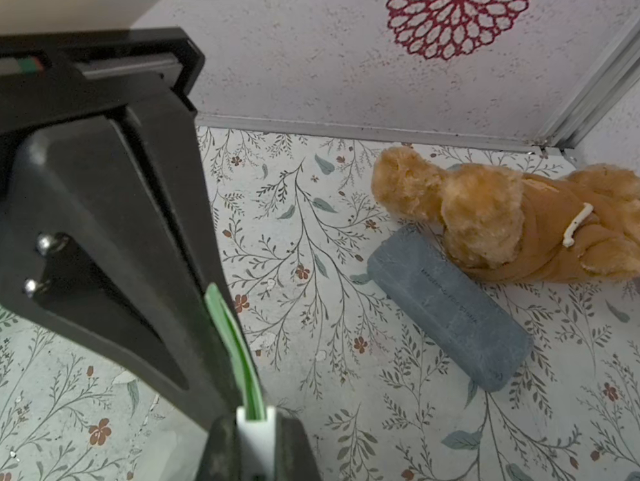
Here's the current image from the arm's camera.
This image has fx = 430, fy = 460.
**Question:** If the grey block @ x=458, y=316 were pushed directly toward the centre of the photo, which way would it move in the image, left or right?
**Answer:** Left.

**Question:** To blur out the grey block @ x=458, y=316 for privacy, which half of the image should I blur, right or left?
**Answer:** Right.

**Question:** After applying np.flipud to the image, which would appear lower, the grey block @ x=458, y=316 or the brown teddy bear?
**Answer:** The brown teddy bear.

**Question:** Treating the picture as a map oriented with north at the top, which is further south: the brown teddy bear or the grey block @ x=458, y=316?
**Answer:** The grey block.

